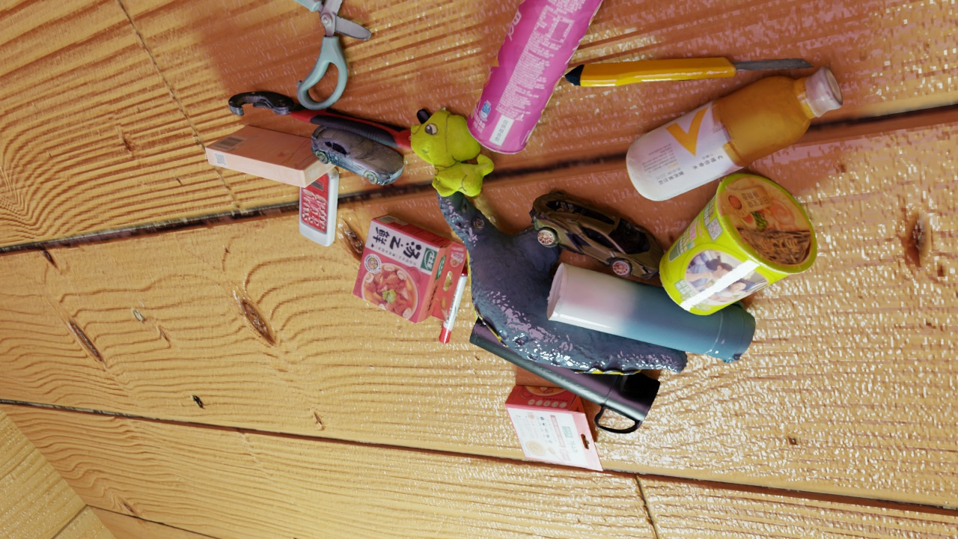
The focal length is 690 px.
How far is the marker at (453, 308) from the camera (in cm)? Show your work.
Edges: (463, 273), (442, 343)
True size parallel to the image plane: about 10.2 cm
Size in pixels = sqrt((463 - 442)^2 + (343 - 273)^2) = 73 px
Distance = focal length * true size / size in pixels = 690 * 10.2 / 73 = 96.4 cm
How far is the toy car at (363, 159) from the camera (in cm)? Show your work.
Edges: (311, 137), (402, 173)
True size parallel to the image plane: about 12.1 cm
Size in pixels = sqrt((402 - 311)^2 + (173 - 137)^2) = 98 px
Distance = focal length * true size / size in pixels = 690 * 12.1 / 98 = 85.2 cm
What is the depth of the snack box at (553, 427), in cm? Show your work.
Edges: (512, 388), (602, 470)
True size parallel to the image plane: about 17.4 cm
Size in pixels = sqrt((602 - 512)^2 + (470 - 388)^2) = 122 px
Distance = focal length * true size / size in pixels = 690 * 17.4 / 122 = 98.4 cm
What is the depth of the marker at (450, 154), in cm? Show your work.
Edges: (444, 108), (444, 196)
True size parallel to the image plane: about 10.4 cm
Size in pixels = 196 - 108 = 88 px
Distance = focal length * true size / size in pixels = 690 * 10.4 / 88 = 81.5 cm
